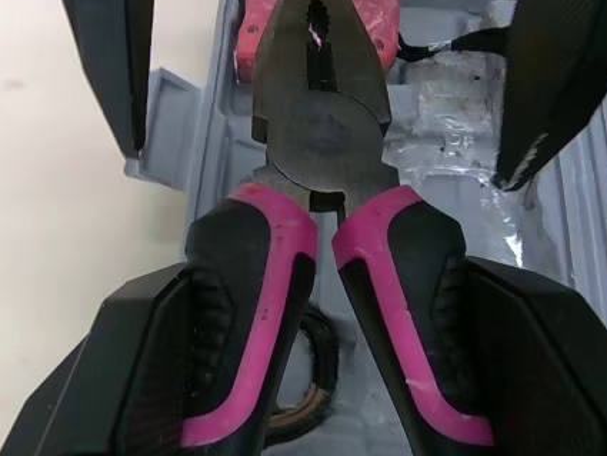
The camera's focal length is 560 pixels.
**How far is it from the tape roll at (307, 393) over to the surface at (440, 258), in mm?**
Approximately 89 mm.

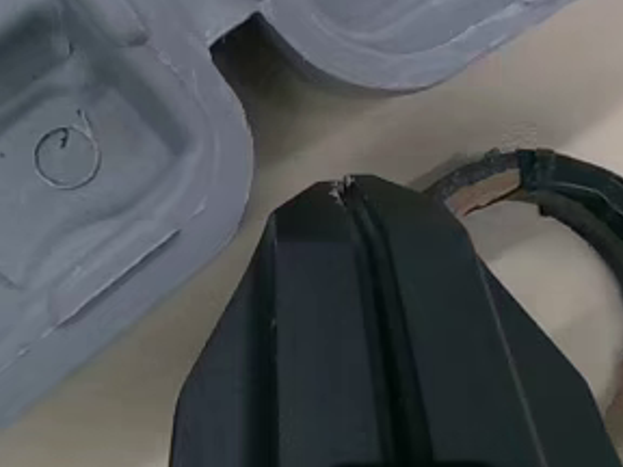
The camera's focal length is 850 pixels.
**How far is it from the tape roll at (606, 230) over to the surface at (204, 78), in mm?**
Approximately 53 mm.

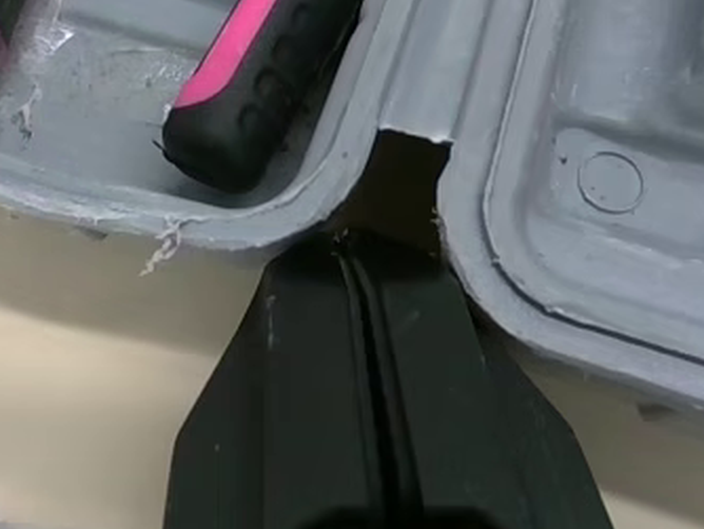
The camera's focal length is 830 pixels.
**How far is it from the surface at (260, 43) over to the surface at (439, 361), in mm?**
Approximately 41 mm.

